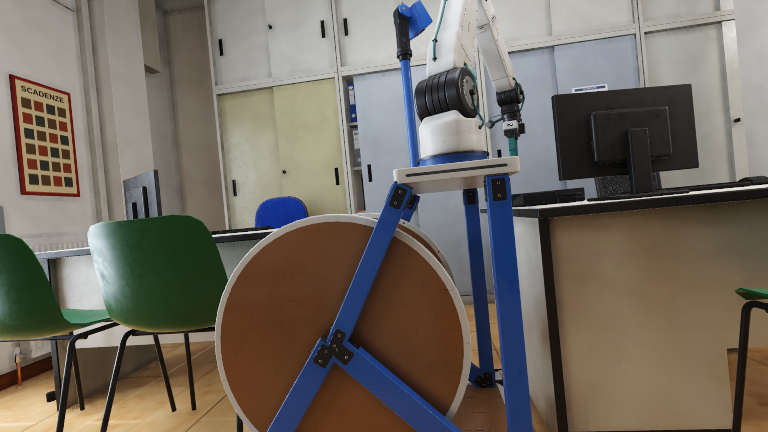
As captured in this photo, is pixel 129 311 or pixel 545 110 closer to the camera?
pixel 129 311

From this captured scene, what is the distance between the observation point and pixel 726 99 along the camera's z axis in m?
2.586

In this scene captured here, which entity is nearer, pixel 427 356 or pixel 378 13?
pixel 427 356

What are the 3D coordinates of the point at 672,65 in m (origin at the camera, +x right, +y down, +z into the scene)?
(2.055, -1.072, 2.626)

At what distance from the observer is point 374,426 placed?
789 millimetres

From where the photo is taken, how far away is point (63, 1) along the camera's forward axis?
254.5 centimetres

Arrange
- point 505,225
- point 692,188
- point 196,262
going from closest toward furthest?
point 505,225 < point 196,262 < point 692,188

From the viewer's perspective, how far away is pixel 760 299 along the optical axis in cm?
97.5

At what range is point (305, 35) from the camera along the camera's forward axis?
9.632 feet

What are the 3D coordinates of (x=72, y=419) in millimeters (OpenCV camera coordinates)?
(-1327, 867, 1570)

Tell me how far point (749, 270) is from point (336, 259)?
116.1cm

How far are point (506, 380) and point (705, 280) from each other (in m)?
0.776

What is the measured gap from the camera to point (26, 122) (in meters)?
2.219

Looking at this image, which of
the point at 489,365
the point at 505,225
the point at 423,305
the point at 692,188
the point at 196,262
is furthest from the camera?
the point at 692,188

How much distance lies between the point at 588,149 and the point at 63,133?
3.065 metres

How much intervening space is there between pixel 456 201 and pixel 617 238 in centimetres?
173.9

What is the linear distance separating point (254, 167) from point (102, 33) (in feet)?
4.571

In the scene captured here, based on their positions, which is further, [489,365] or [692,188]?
[692,188]

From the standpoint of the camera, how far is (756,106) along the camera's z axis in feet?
7.273

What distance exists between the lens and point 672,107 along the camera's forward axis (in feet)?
3.823

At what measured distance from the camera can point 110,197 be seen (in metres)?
2.689

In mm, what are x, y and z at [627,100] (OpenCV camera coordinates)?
(765, -363, 1158)

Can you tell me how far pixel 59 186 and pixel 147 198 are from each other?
1.017 metres
